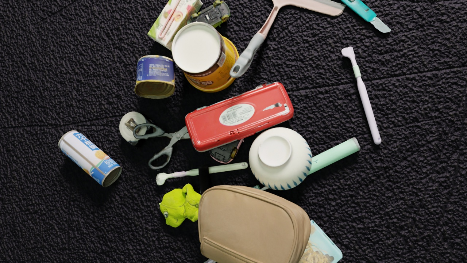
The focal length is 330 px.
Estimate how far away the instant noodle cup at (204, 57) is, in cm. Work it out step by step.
Opposite edges: (205, 22), (205, 92)
True span ≈ 13.3 cm
Apparent span = 92 - 22 = 70 px
Distance = focal length * true span / apparent span = 330 * 13.3 / 70 = 62.7 cm
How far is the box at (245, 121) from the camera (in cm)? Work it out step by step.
Opposite edges: (189, 135), (289, 97)
True span ≈ 20.2 cm
Apparent span = sqrt((289 - 189)^2 + (135 - 97)^2) = 107 px
Distance = focal length * true span / apparent span = 330 * 20.2 / 107 = 62.3 cm
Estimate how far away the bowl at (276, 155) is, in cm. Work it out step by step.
Opposite edges: (248, 159), (312, 159)
True span ≈ 11.5 cm
Apparent span = 312 - 248 = 64 px
Distance = focal length * true span / apparent span = 330 * 11.5 / 64 = 59.3 cm
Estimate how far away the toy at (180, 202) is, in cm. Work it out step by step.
Opposite edges: (160, 211), (201, 194)
True span ≈ 8.6 cm
Apparent span = sqrt((201 - 160)^2 + (211 - 194)^2) = 44 px
Distance = focal length * true span / apparent span = 330 * 8.6 / 44 = 64.5 cm
